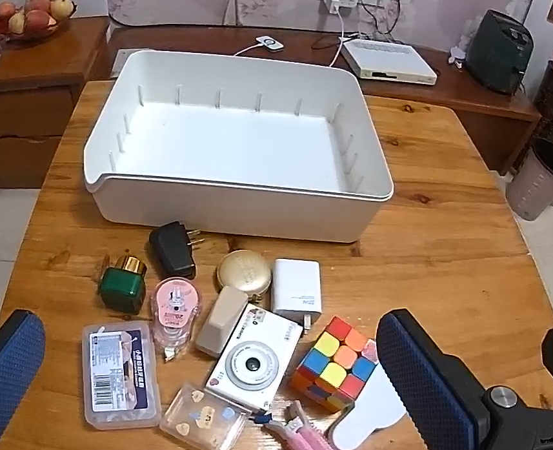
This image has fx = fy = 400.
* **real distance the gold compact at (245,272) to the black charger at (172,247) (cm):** 7.3
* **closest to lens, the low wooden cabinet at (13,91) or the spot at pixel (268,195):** spot at pixel (268,195)
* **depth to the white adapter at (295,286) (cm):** 36.5
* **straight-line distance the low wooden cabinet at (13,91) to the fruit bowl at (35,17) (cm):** 23.3
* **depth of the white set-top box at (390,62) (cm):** 124.7
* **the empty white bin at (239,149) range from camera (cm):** 50.2
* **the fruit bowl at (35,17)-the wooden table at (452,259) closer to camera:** wooden table
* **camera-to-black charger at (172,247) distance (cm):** 36.9
